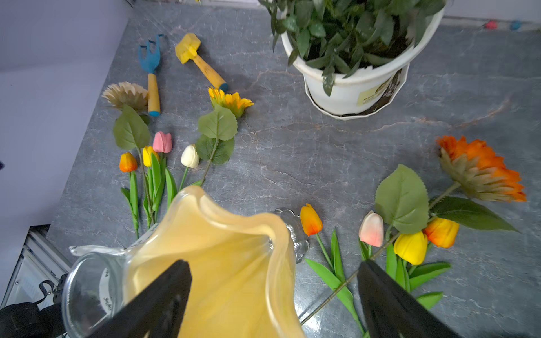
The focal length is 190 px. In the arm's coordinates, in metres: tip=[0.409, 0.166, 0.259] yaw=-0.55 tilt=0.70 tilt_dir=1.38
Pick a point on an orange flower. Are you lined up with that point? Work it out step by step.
Orange flower: at (479, 169)
Spot straight below the gripper: (283, 260)
Offset right in the picture: about 0.197 m
Offset up in the picture: about 0.069 m
Picture right, in the arm's axes = (cos(yaw), sin(yaw)) = (cos(-0.55), sin(-0.55)) = (0.853, -0.523)
Picture up, in the arm's axes = (-sin(yaw), cos(yaw)) = (0.523, 0.853)
Move = offset right * picture right + offset up * picture up = 0.197 * (0.853, -0.523) + 0.069 * (0.523, 0.853) = (0.204, -0.044) m
New position = tip + move = (0.409, 0.166) + (0.204, -0.044) = (0.613, 0.122) m
Length of the move = sqrt(0.204^2 + (-0.044)^2) = 0.209 m
Lined up (within 0.02 m)? 0.209 >= 0.02, so no
